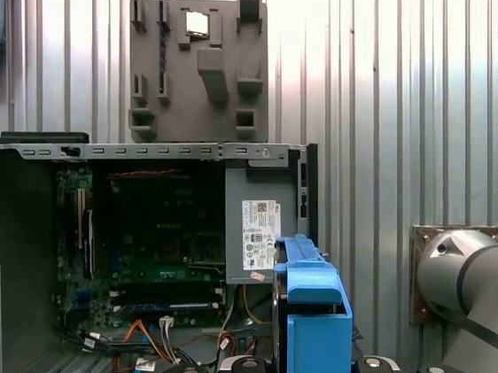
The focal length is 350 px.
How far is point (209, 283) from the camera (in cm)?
52.3
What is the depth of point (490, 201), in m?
0.590
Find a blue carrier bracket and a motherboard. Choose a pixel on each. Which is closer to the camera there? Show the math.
Blue carrier bracket: at (320, 345), depth ≈ 10.9 cm
Motherboard: at (140, 227), depth ≈ 51.7 cm
Depths: 10.9 < 51.7
Answer: blue carrier bracket
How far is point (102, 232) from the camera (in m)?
0.467
